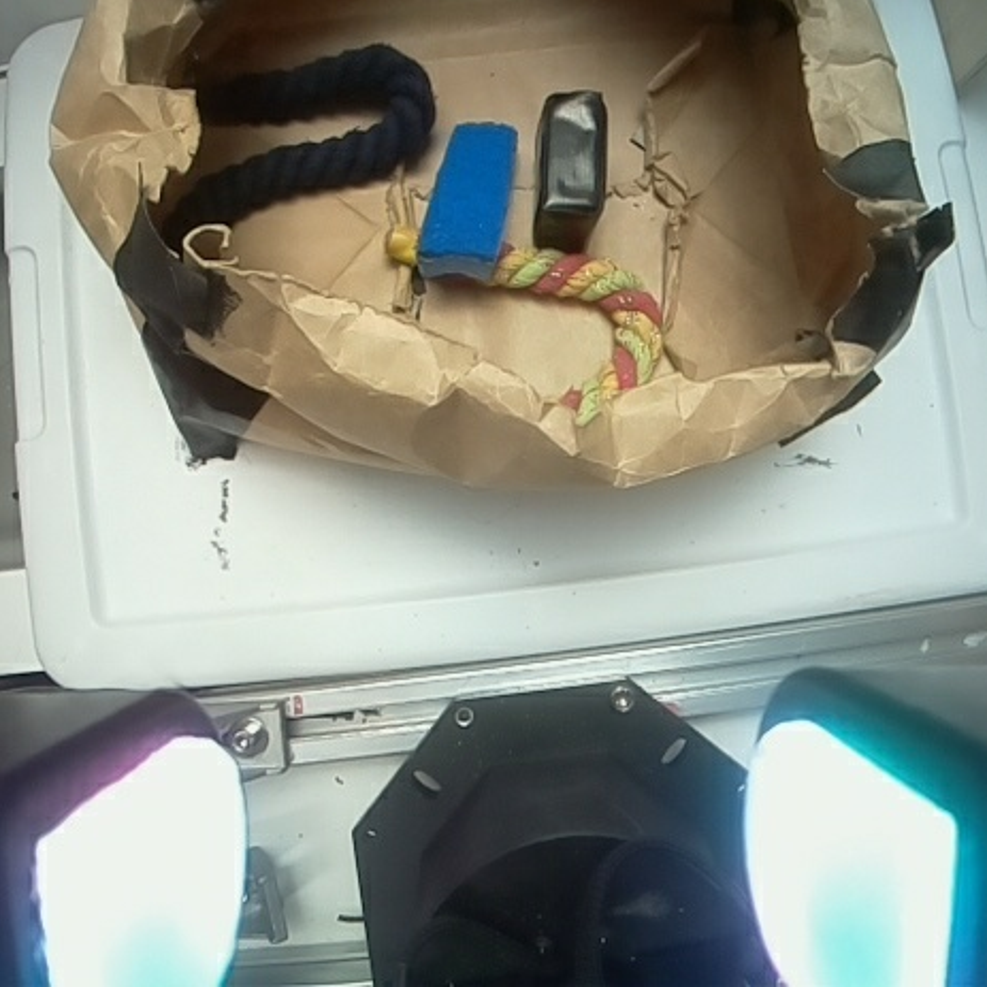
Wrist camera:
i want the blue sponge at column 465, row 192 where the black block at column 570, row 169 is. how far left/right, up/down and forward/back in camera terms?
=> 38 mm right, 6 mm up, 6 mm back
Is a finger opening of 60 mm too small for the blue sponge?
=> nope
